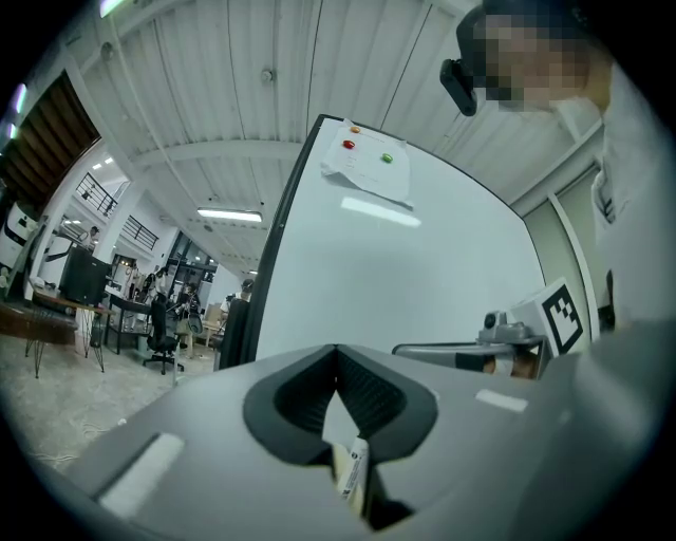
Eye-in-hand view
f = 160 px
What's the range from the camera to the spot at (363, 235)?
23.2 centimeters
What's the range from the camera to the spot at (252, 156)?
128.0 centimeters
What's the range from the camera to the spot at (364, 260)?
21.9 centimeters
What's the range from the camera to the spot at (219, 258)?
336.1 centimeters
What's the range from the camera to the spot at (343, 318)?
18.8 centimeters
